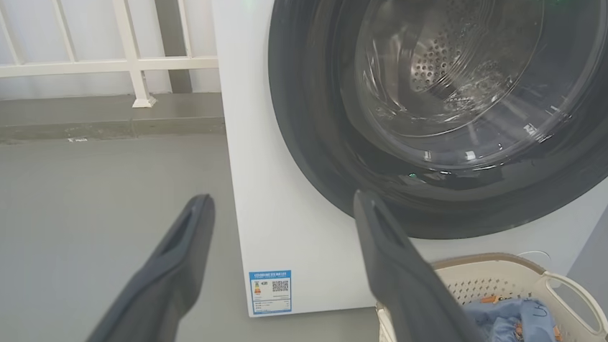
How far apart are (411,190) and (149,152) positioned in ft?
2.63

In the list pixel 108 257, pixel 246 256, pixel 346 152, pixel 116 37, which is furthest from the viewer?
pixel 116 37

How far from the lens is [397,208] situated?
0.46m

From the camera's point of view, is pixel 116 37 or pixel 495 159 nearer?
pixel 495 159

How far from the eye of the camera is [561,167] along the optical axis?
44.5cm

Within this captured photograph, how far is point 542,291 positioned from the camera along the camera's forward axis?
0.55 metres

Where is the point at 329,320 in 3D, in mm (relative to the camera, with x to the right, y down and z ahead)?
(42, 249, 621)

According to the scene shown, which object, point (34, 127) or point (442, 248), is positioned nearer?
point (442, 248)

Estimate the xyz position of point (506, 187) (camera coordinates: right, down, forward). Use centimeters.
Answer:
(25.5, 2.0, 45.7)

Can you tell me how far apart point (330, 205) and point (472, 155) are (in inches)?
7.95

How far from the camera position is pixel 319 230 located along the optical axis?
50.4 centimetres

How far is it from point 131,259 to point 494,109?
0.70 metres

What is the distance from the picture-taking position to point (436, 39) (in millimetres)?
412

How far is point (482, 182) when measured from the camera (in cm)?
45.7

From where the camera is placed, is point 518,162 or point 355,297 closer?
point 518,162

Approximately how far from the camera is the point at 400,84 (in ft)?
1.43

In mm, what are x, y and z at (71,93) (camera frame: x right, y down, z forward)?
(-740, -244, 1087)

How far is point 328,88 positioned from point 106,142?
36.77 inches

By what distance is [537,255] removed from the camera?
1.982ft

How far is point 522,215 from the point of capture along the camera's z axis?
47.3cm

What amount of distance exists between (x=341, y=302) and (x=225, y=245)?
27.8 cm

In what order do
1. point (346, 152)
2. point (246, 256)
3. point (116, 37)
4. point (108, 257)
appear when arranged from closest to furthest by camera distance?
point (346, 152)
point (246, 256)
point (108, 257)
point (116, 37)

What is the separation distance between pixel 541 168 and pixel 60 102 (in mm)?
1283
